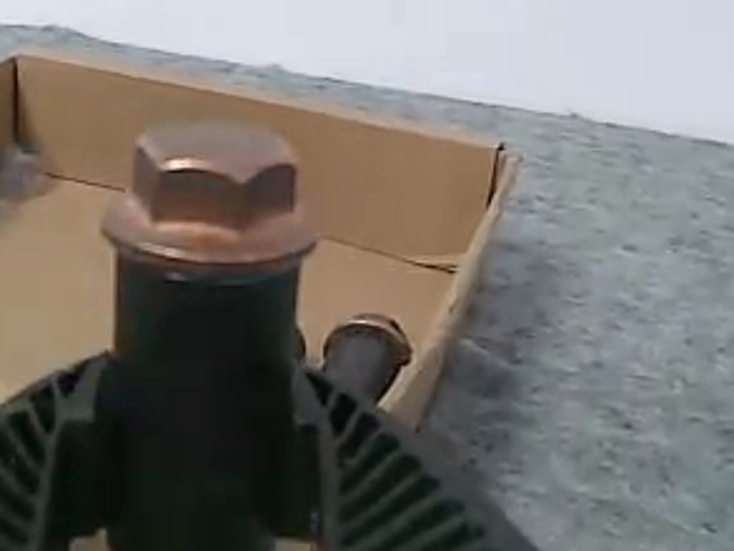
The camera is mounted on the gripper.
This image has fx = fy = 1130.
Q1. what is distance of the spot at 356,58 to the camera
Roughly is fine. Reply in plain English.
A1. Along the camera's viewing axis, the spot at 356,58 is 45 centimetres out.

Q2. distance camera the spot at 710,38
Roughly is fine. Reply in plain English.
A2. The spot at 710,38 appears at a camera distance of 41 centimetres.

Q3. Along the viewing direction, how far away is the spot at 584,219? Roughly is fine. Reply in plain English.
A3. In camera coordinates, the spot at 584,219 has a depth of 36 centimetres.

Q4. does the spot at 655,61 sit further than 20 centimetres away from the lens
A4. Yes.

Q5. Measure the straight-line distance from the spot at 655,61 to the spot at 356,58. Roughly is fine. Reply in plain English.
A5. The spot at 655,61 and the spot at 356,58 are 11 centimetres apart.

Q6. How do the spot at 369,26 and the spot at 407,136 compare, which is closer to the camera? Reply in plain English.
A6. Weighing the spot at 369,26 against the spot at 407,136 for camera distance, the nearer is the spot at 407,136.

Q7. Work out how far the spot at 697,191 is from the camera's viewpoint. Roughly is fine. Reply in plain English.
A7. The spot at 697,191 lies at roughly 38 centimetres from the camera.

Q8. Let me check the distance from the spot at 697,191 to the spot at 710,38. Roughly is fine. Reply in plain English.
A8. The distance of the spot at 697,191 from the spot at 710,38 is about 6 centimetres.

